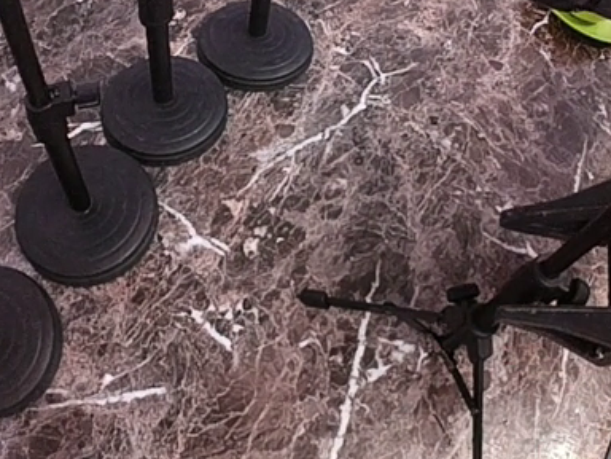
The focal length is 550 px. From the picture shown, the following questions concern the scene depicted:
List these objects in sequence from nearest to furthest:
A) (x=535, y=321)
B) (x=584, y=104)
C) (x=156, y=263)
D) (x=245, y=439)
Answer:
(x=535, y=321) → (x=245, y=439) → (x=156, y=263) → (x=584, y=104)

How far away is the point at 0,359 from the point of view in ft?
1.073

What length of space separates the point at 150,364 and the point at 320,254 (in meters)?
0.150

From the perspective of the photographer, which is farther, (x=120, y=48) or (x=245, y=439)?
(x=120, y=48)

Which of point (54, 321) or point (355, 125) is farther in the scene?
point (355, 125)

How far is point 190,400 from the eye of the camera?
1.162 feet

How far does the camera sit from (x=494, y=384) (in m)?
0.385

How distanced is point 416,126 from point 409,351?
20.6cm

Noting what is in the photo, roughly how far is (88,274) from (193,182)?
11.2cm

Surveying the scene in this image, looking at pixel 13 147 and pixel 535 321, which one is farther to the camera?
pixel 13 147

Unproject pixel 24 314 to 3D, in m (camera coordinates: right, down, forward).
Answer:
(-0.197, 0.059, 0.345)

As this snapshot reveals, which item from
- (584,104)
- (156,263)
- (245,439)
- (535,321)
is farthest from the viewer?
(584,104)

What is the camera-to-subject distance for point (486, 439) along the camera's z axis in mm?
365

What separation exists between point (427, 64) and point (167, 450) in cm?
41.9

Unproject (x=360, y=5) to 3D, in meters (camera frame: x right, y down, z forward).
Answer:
(0.055, -0.237, 0.545)

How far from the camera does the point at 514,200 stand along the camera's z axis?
1.515 feet

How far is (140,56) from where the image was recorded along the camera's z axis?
18.68 inches

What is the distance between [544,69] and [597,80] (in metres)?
0.074

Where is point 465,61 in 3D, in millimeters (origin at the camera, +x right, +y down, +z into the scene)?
(164, -174, 531)

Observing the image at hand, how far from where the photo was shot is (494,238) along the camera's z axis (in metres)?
0.442

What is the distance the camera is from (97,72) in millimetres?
461

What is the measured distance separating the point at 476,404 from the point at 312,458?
12.3cm

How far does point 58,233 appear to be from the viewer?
14.67 inches
